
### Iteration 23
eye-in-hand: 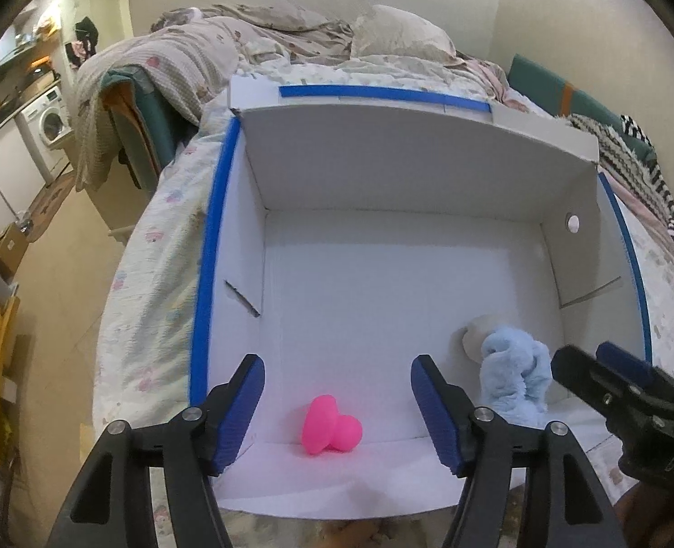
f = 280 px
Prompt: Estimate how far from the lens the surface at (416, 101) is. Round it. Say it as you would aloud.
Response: thirty-five centimetres

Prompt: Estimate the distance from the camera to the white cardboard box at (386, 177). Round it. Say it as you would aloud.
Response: twenty-two centimetres


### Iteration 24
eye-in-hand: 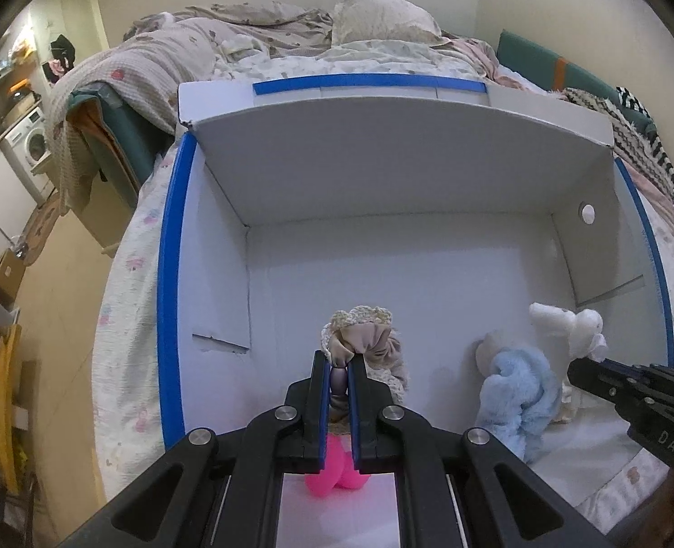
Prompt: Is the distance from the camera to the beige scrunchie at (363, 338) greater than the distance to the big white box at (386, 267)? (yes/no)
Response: no

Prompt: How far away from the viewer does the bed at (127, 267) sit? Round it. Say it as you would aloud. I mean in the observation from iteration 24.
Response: twenty-five centimetres

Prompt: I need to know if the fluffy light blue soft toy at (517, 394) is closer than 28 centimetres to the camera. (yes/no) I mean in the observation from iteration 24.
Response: yes

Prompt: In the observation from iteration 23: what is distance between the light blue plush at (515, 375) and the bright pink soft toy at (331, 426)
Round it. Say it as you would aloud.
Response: thirteen centimetres

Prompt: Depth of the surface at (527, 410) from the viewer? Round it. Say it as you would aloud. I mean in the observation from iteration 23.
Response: fourteen centimetres

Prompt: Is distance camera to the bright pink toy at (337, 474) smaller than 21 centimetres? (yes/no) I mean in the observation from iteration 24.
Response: yes

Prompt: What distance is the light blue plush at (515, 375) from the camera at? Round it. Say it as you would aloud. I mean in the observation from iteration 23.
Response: fifteen centimetres

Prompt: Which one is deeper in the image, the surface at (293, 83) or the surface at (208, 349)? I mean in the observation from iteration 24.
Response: the surface at (293, 83)

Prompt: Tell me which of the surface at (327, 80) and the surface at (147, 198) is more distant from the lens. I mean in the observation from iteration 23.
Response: the surface at (327, 80)

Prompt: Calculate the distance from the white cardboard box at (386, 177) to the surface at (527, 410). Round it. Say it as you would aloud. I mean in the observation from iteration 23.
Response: twenty-one centimetres

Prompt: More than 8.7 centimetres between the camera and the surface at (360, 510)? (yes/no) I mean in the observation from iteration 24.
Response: yes

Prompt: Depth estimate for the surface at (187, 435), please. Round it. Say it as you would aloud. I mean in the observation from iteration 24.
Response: six centimetres

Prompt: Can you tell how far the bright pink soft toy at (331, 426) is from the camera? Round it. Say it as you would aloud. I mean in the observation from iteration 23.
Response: sixteen centimetres

